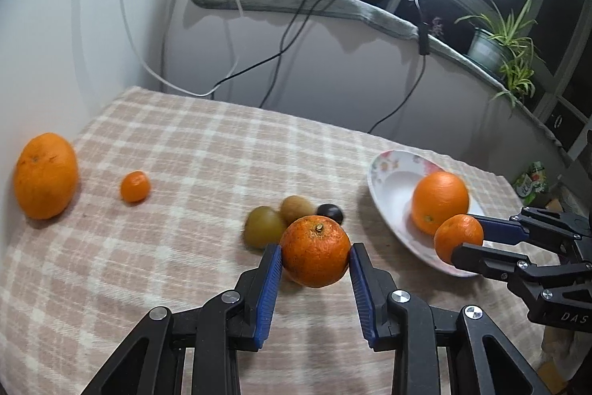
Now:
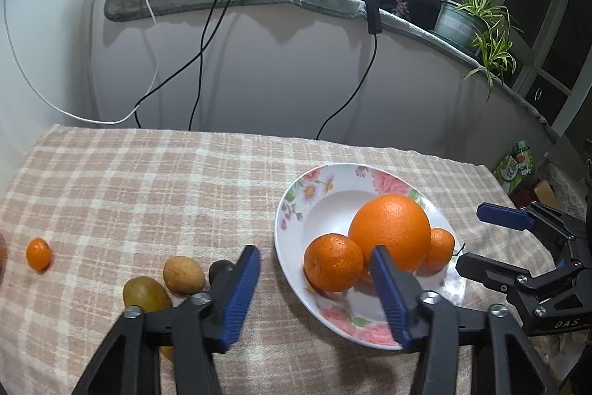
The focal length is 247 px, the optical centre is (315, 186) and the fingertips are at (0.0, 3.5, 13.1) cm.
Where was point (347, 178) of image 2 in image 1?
[407, 162]
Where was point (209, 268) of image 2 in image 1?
[317, 208]
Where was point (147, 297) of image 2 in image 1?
[275, 221]
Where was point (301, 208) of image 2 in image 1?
[380, 176]
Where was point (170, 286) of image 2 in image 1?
[290, 216]
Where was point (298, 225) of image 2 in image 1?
[379, 188]
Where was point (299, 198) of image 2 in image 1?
[379, 169]
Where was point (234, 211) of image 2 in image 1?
[325, 175]
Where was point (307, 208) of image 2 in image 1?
[383, 177]
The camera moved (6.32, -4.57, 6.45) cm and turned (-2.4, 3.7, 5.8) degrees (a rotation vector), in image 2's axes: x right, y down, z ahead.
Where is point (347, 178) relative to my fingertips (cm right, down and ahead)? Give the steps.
Same point in image 1: (407, 162)
Lens distortion: too large to triangulate
Estimated depth ≈ 24.1 cm
Right of the camera = (x - centre x) × depth / focal length = (347 - 315) × 24.1 / 247 = 3.1 cm
Down from the camera = (y - centre y) × depth / focal length = (178 - 186) × 24.1 / 247 = -0.8 cm
From the fingertips = (right, down, depth) - fingertips = (3.1, -0.8, 24.1) - (0.0, 3.5, 13.1) = (3.1, -4.3, 11.0) cm
If I closed now, would that point be between the fingertips? no
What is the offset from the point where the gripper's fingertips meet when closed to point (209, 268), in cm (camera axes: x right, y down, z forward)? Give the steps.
Same point in image 1: (317, 208)
Lens distortion: too large to triangulate
Estimated depth ≈ 15.3 cm
Right of the camera ≈ -7.3 cm
Down from the camera ≈ 5.6 cm
From the fingertips = (right, down, depth) - fingertips = (-7.3, 5.6, 15.3) - (0.0, 3.5, 13.1) = (-7.3, 2.1, 2.2) cm
If I closed now, would that point be between the fingertips? no
